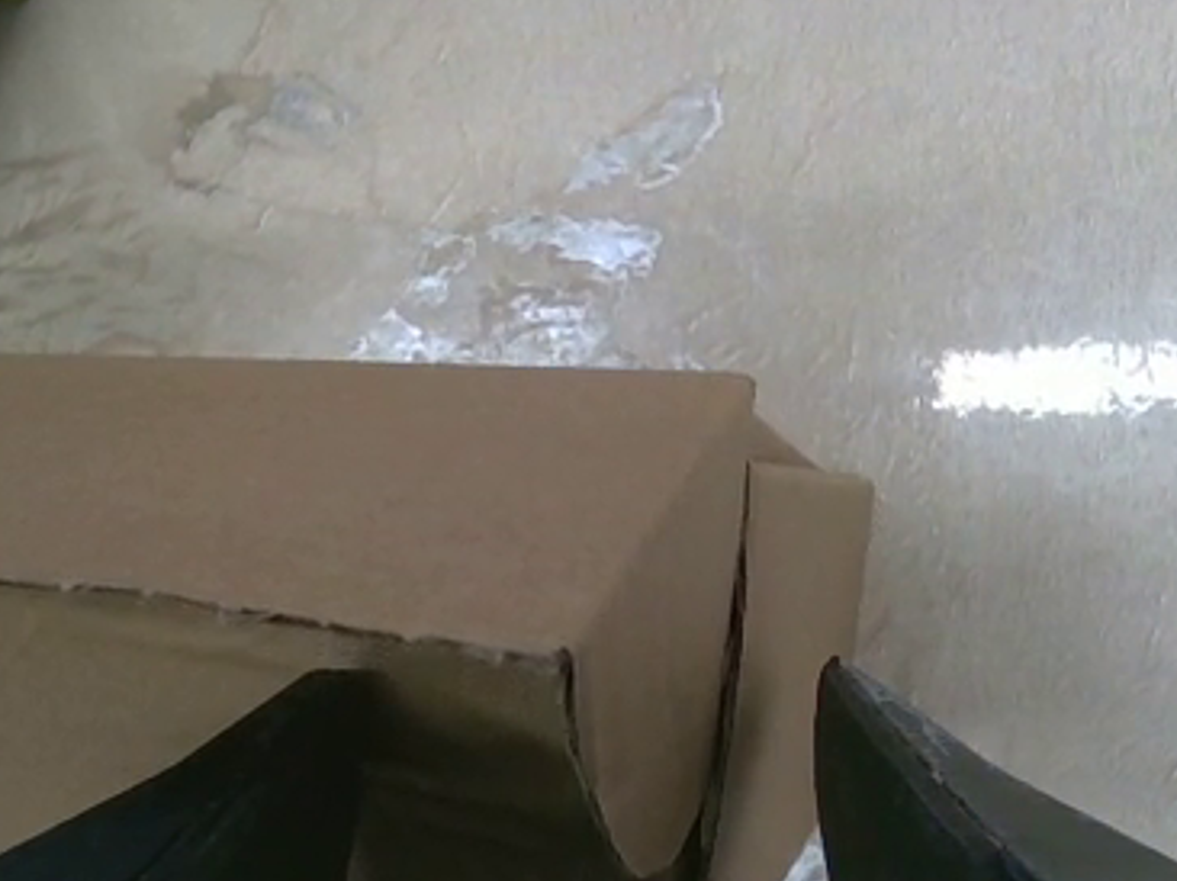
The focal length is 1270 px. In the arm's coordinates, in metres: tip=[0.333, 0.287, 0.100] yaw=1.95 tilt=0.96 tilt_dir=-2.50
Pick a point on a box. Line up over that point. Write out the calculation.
Box: pixel (593, 580)
Where the gripper would land: (582, 695)
Gap right in the picture ≈ 0.015 m
Gap up in the picture ≈ 0.013 m
Picture right, in the arm's axes = (cos(yaw), sin(yaw)) = (cos(1.95), sin(1.95)) = (-0.370, 0.929)
Picture up, in the arm's axes = (-sin(yaw), cos(yaw)) = (-0.929, -0.370)
Move = gap right × picture right + gap up × picture up = 0.015 × (-0.370, 0.929) + 0.013 × (-0.929, -0.370) = (-0.018, 0.009) m
Goal = tip + move = (0.333, 0.287) + (-0.018, 0.009) = (0.315, 0.296) m
Length of the move = √((-0.018)² + 0.009²) = 0.02012 m
Lined up before moving (within 0.02 m)? 0.02012 ≥ 0.02, so no
